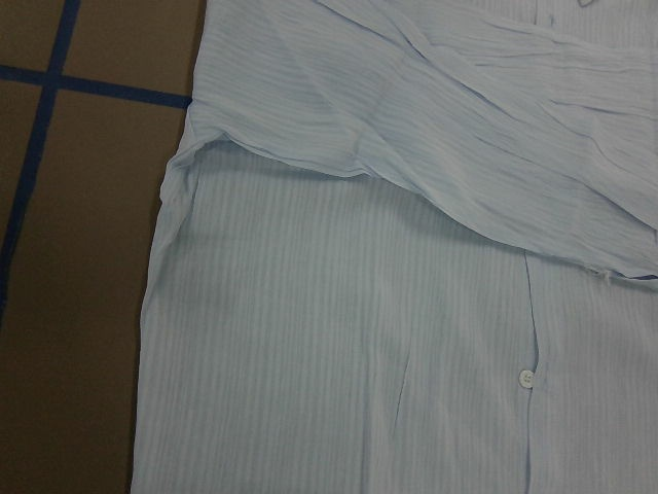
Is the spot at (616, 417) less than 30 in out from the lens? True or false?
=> true
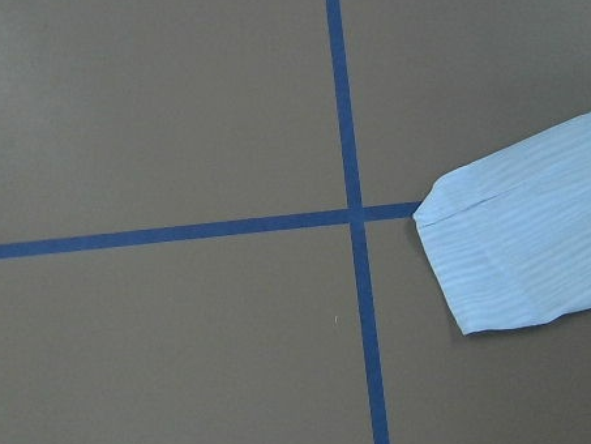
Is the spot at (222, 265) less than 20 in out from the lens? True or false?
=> true
